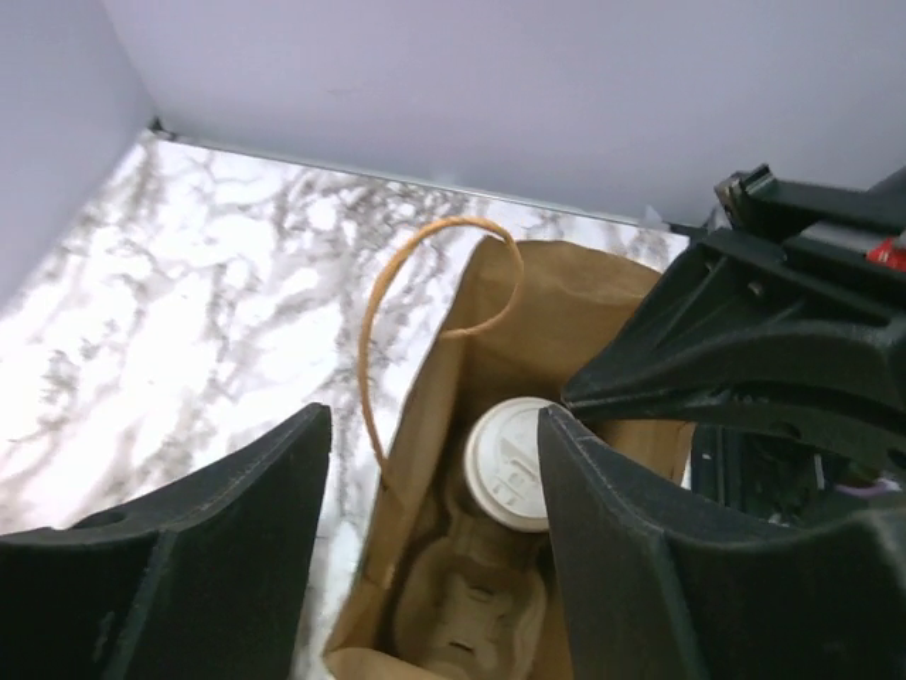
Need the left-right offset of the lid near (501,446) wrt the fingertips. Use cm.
Right by 3.6cm.
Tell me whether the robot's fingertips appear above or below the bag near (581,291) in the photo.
Below.
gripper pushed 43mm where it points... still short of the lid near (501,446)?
Yes.
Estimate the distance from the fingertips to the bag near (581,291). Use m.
0.189m.
